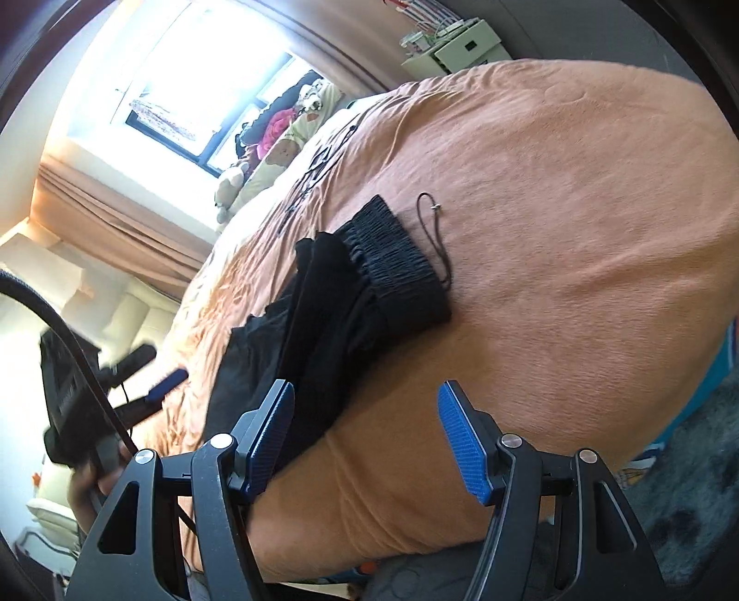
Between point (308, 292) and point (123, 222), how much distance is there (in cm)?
171.4

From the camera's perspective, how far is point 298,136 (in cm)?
129.6

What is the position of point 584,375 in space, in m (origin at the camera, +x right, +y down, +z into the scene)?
(0.112, 0.033, 0.119)

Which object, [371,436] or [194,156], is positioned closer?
[371,436]

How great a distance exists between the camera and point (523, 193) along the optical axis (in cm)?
19.2

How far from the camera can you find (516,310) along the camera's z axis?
166mm

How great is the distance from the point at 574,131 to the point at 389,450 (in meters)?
0.298

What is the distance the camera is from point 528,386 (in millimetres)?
142

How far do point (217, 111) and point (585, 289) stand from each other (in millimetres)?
2441

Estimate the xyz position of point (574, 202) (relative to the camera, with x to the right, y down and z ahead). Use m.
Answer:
(0.141, -0.075, 0.154)

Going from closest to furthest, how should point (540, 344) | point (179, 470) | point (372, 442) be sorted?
point (179, 470)
point (540, 344)
point (372, 442)

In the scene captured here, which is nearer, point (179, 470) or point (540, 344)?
point (179, 470)

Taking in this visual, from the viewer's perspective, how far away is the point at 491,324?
176mm

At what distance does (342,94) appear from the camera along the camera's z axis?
1247 mm

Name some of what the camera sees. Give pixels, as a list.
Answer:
- window [193, 92]

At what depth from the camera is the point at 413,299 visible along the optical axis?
0.206 m

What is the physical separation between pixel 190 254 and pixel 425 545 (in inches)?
70.05

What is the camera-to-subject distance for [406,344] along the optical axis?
222 mm
